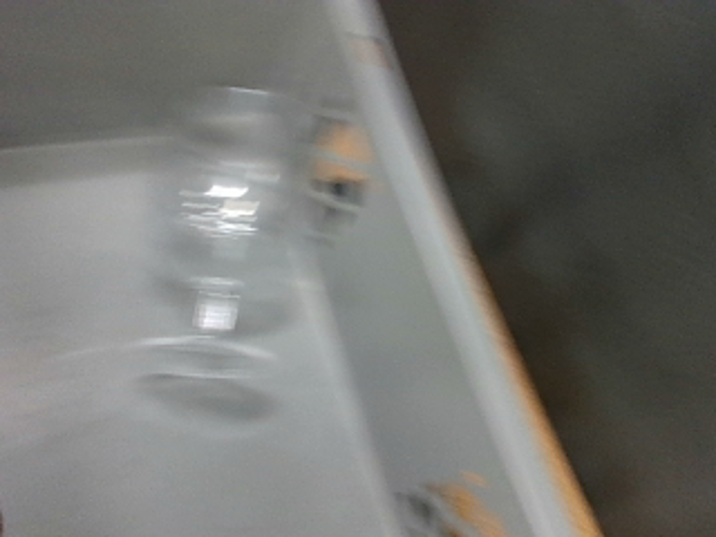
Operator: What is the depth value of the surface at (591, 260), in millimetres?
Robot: 435 millimetres.
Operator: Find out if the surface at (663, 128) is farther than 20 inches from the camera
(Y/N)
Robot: N.
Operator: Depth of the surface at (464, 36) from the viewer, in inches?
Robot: 20.0 inches.
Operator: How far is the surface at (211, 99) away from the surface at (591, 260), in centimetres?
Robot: 25.5 centimetres.
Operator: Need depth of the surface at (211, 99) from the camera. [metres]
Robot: 0.409 metres.
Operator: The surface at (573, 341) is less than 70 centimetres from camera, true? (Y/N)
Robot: Y.
